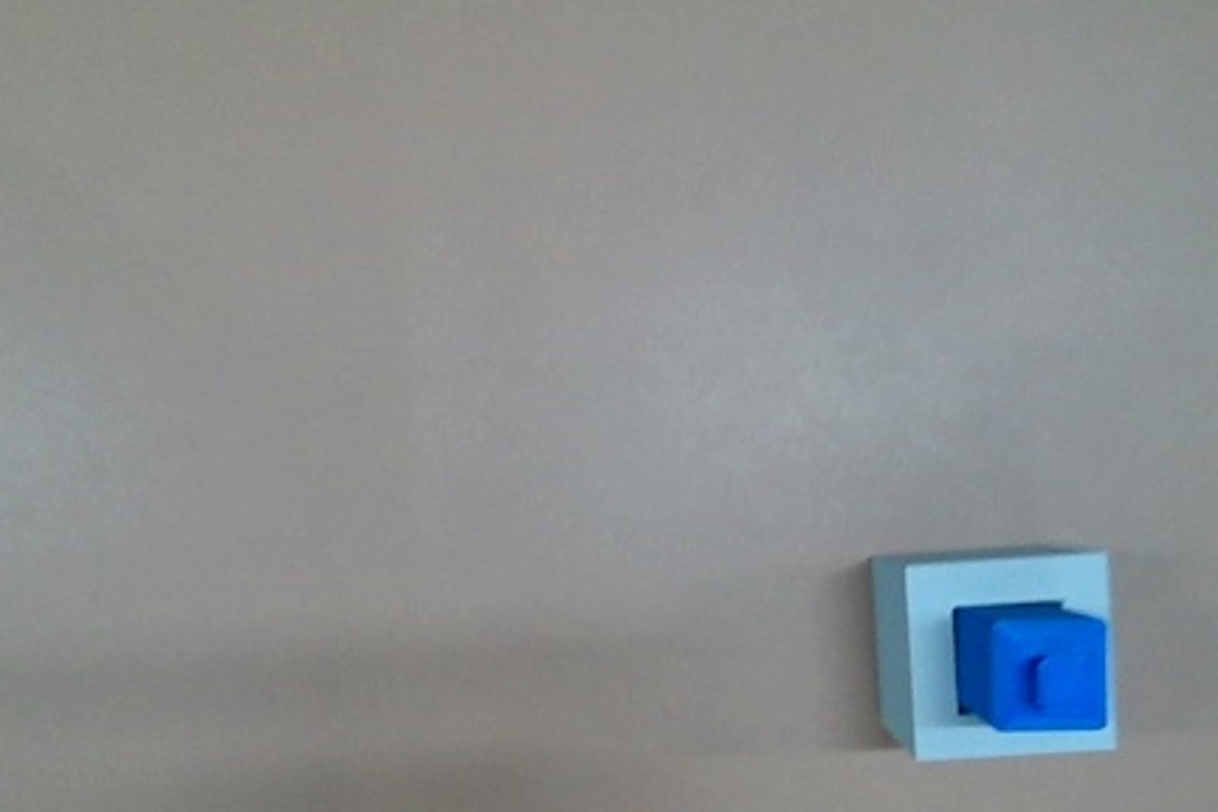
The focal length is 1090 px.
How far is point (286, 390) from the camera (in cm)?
58.5
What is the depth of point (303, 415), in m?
0.585
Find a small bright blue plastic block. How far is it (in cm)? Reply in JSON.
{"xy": [1027, 655], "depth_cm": 43.4}
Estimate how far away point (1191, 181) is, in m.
0.555
